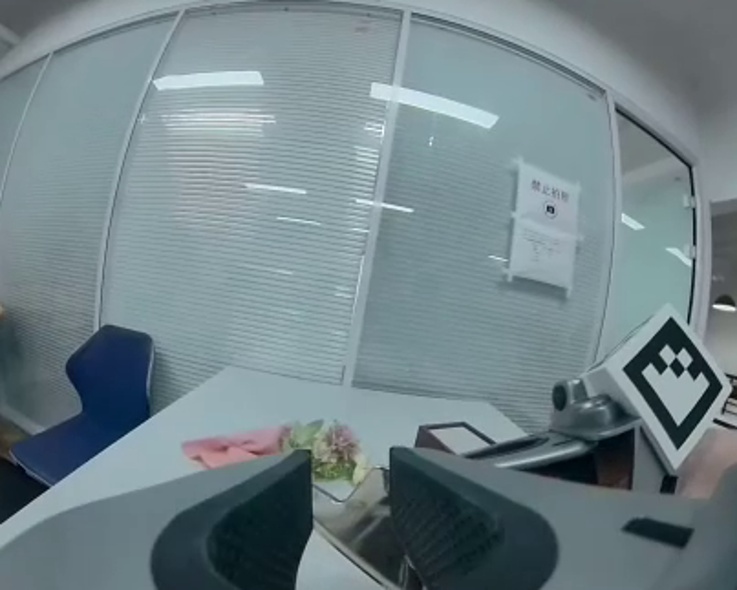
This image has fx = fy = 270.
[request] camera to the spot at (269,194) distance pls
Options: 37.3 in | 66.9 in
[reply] 37.3 in
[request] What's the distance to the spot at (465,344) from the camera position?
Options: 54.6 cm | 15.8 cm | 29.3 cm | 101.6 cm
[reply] 101.6 cm
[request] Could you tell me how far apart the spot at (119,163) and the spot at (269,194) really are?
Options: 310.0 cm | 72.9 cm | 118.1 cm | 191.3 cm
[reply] 72.9 cm
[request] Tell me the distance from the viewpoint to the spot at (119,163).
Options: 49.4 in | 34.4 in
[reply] 34.4 in
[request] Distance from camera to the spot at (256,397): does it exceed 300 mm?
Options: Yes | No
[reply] Yes
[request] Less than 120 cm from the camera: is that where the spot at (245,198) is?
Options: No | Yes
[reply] Yes
